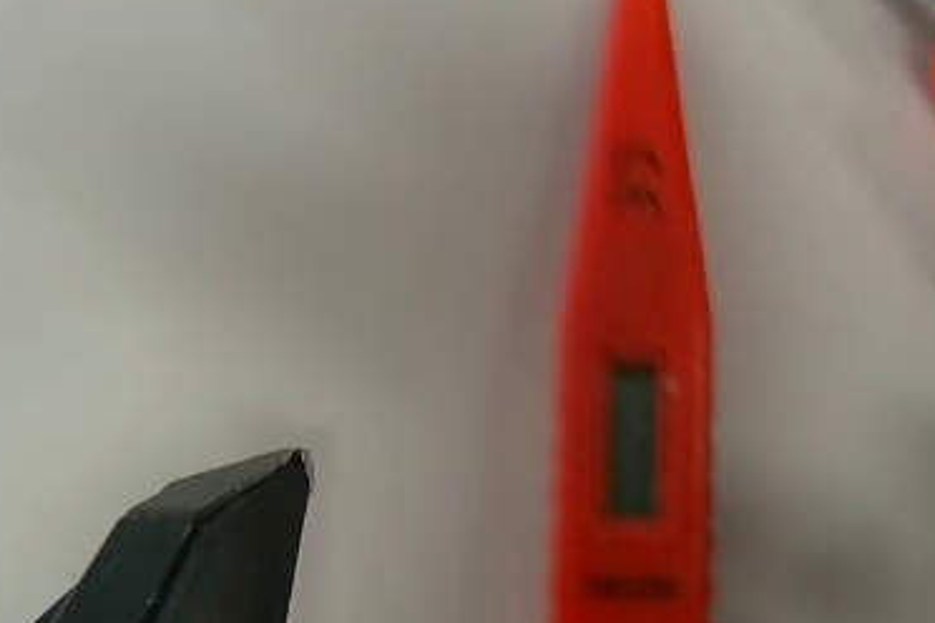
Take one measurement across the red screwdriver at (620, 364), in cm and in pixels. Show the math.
Physical size ~ 1.5 cm
Edge pixels: (559, 364), (710, 366)
Size in the image = sqrt((710 - 559)**2 + (366 - 364)**2) = 151 px
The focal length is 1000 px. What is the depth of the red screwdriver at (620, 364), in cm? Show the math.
Distance from the camera = focal length * physical size / size in the image = 1000 * 1.5 / 151 = 9.9 cm
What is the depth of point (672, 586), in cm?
9.6
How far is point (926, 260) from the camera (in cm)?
10.4
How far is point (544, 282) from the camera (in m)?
0.104
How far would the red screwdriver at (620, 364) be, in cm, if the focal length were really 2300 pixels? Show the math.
Distance from the camera = focal length * physical size / size in the image = 2300 * 1.5 / 151 = 22.8 cm
